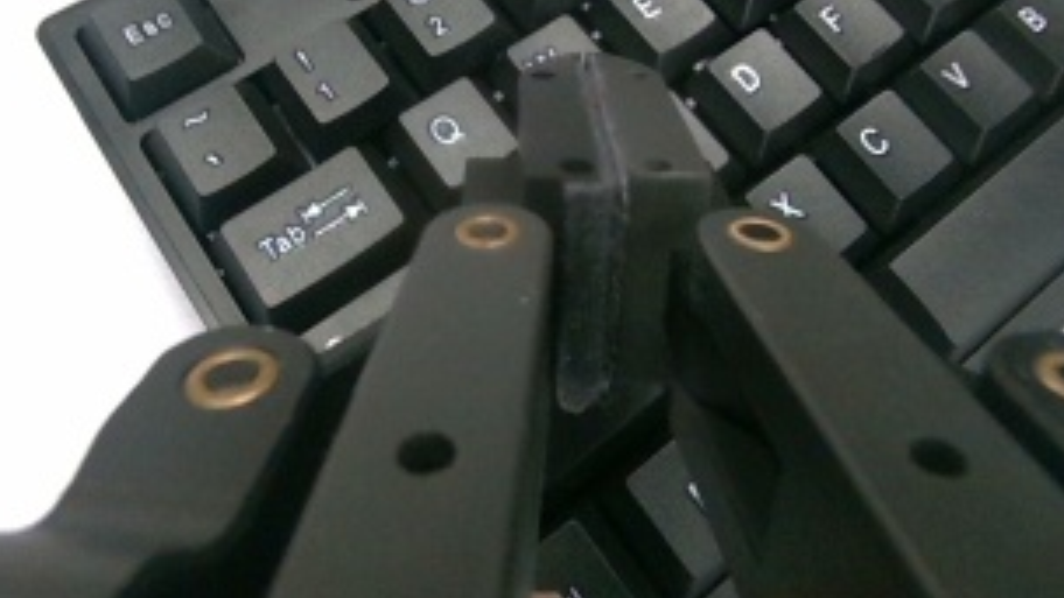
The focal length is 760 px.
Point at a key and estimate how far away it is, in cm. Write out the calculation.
Pixel: (155, 40)
Opposite edges: (98, 74), (207, 11)
Size in the image = √((207 − 98)² + (74 − 11)²) = 126 px
True size ≈ 1.8 cm
Distance from the camera = focal length × true size ÷ size in the image = 760 × 1.8 ÷ 126 = 10.9 cm
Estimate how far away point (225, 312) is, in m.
0.10
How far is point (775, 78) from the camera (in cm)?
11.4
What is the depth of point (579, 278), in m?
0.08
